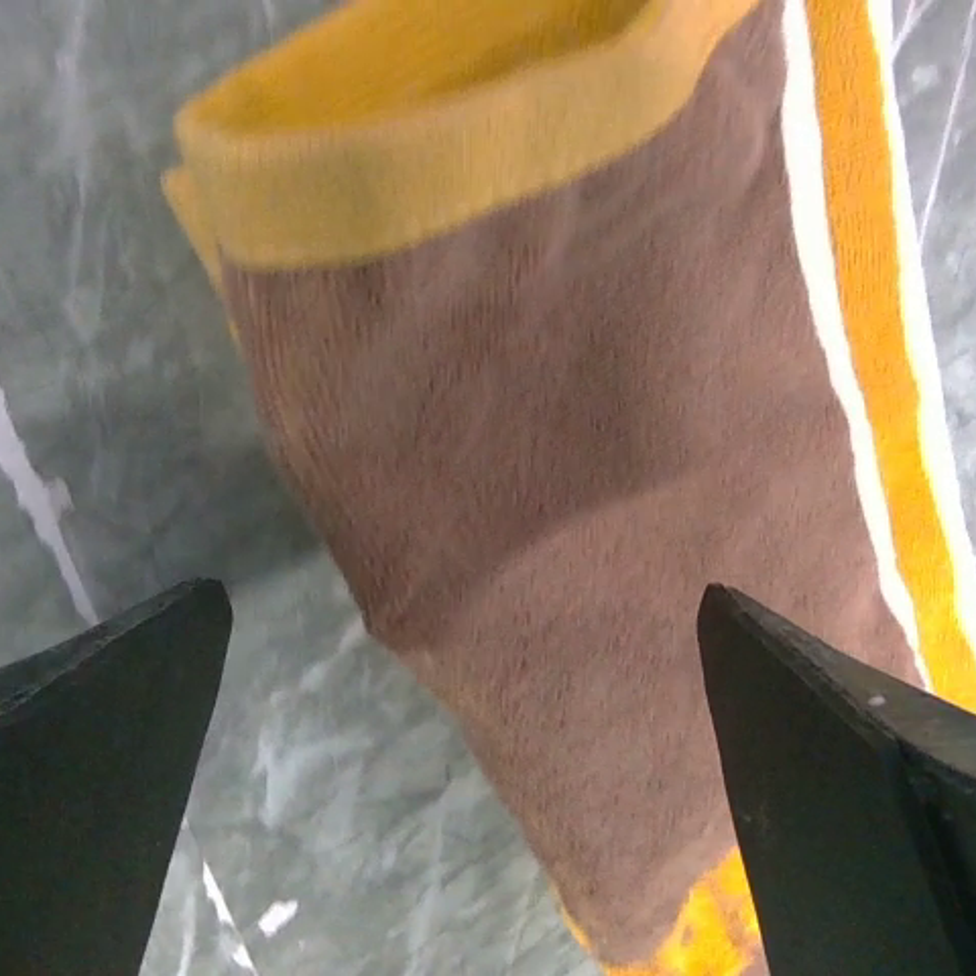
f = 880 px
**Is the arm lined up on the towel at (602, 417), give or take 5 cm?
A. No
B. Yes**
B.

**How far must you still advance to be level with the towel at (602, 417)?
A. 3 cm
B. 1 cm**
A.

